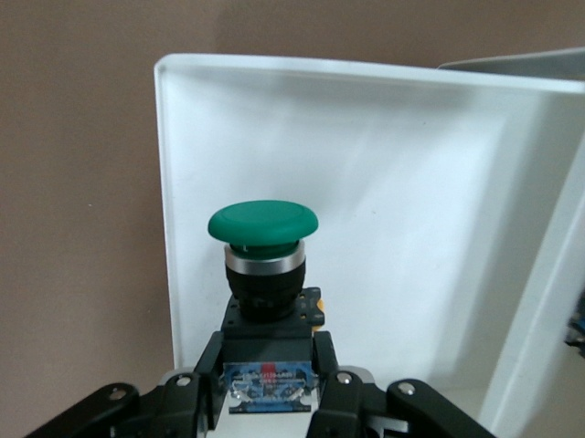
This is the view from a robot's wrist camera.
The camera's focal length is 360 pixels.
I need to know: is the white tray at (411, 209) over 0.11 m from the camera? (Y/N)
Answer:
Y
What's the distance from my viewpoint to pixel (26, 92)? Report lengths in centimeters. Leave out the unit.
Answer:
24.5
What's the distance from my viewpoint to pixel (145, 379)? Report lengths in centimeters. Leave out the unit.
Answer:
35.7
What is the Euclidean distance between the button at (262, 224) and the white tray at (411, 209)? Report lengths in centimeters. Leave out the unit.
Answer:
16.0
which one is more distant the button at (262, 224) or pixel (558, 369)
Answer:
pixel (558, 369)
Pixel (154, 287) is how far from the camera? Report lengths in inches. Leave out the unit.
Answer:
12.5
